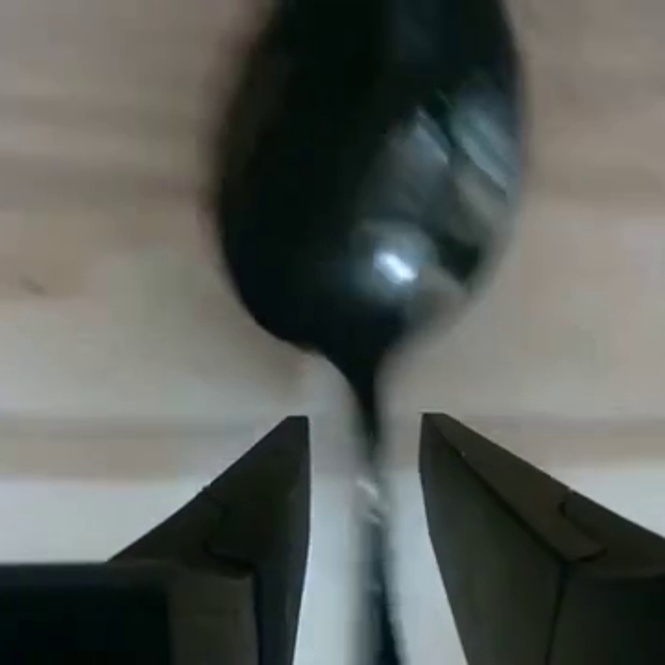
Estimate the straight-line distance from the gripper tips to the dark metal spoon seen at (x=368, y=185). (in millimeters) ~47 millimeters
